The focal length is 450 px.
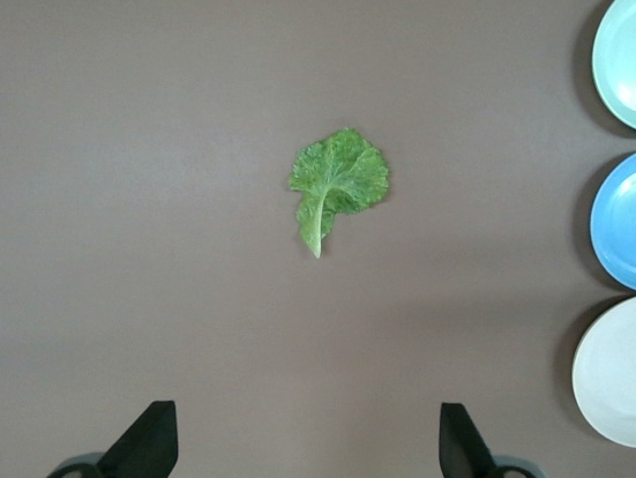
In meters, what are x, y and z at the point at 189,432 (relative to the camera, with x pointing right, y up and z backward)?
(-0.191, -0.288, -0.659)

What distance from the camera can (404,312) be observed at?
2.058ft

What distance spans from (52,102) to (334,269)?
0.45 metres

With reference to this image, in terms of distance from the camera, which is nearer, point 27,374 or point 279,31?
point 279,31

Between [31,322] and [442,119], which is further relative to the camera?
[31,322]

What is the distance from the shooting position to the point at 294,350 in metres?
0.64

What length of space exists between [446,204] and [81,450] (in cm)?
64.9

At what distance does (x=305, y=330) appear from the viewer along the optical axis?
0.64 m

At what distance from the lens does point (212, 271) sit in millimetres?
635

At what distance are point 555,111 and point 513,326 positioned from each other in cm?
30.0

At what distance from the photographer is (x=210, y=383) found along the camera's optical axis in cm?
65.1

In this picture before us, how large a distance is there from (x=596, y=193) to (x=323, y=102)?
15.47 inches

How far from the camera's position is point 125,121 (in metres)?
0.62

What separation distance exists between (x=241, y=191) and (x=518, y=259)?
39.6cm

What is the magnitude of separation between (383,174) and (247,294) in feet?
0.83

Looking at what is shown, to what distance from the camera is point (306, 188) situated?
0.61m

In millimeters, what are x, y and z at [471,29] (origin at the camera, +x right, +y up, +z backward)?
(202, 275, -588)

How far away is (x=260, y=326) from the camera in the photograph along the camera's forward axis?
0.64m

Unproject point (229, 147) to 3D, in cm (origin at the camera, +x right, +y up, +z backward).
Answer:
(-12.0, 12.4, -61.8)

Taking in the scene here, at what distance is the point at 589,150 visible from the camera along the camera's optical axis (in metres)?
0.59
